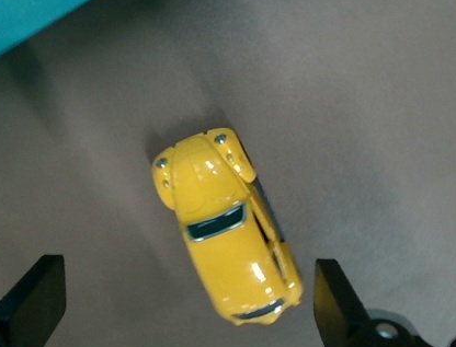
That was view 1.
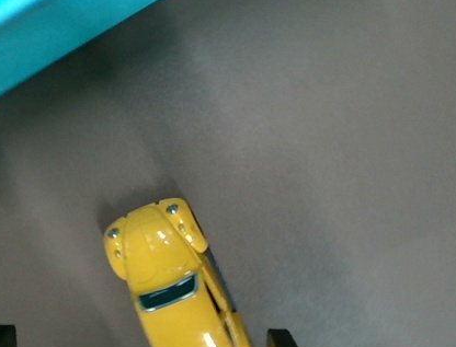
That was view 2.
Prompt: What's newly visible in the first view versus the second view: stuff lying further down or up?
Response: Down

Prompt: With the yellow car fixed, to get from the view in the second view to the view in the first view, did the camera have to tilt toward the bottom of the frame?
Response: Yes

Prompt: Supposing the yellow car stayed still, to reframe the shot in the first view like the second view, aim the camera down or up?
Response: Up

